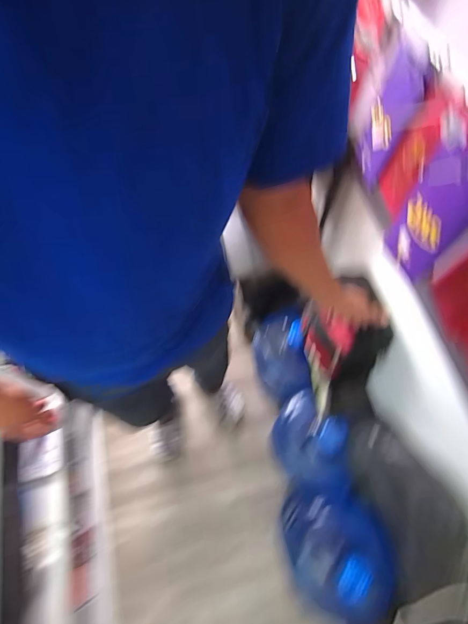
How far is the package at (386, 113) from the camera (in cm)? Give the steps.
Endpoints: (415, 56), (363, 178)
True size ≈ 20.0 cm
Size in the image = √((415 - 363)² + (178 - 56)²) = 133 px
Focal length ≈ 320 px
Depth = focal length × true size / size in the image = 320 × 20.0 / 133 = 48.1 cm
